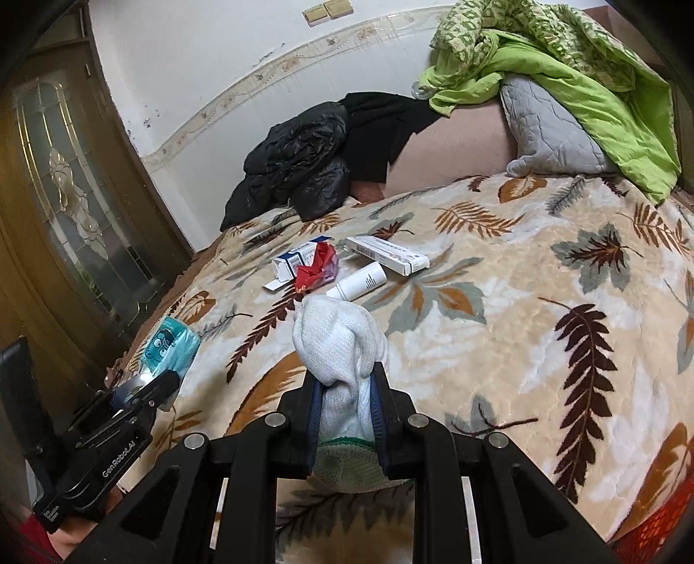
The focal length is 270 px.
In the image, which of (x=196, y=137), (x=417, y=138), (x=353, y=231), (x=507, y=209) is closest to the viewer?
(x=507, y=209)

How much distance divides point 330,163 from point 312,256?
1.117ft

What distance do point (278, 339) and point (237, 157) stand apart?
94.4 cm

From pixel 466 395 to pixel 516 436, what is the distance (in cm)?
5.3

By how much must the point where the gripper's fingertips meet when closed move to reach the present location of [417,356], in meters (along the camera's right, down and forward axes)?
(0.066, 0.014, 0.099)

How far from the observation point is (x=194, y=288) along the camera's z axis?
58.5cm

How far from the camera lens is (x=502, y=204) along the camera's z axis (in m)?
0.390

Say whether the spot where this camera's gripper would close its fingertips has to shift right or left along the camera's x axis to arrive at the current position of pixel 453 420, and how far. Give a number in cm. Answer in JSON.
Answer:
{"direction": "right", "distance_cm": 7.9}

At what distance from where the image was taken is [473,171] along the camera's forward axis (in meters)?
0.569

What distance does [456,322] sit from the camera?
0.797 feet

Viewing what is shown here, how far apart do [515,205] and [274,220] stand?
599 mm

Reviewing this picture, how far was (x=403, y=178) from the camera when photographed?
2.053 ft

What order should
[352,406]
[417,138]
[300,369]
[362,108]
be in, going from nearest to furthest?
1. [352,406]
2. [300,369]
3. [417,138]
4. [362,108]

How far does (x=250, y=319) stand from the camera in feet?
1.283

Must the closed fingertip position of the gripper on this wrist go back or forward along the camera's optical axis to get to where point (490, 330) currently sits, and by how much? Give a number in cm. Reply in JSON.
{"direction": "forward", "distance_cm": 8.8}

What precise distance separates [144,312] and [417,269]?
106.9cm

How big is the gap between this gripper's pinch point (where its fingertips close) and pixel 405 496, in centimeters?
10.3

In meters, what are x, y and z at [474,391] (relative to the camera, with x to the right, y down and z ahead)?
(0.100, 0.070, 0.177)

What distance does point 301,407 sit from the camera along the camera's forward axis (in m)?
0.082

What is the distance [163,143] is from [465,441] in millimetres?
1445

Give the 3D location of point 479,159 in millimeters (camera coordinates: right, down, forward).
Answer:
(353, -361, 548)

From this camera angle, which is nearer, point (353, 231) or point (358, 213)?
point (353, 231)

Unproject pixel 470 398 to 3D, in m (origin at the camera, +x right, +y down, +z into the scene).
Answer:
(0.096, 0.074, 0.173)

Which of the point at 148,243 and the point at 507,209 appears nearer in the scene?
the point at 507,209

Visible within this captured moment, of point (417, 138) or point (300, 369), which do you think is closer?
point (300, 369)

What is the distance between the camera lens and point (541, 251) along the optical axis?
0.260 meters

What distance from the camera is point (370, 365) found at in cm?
10.9
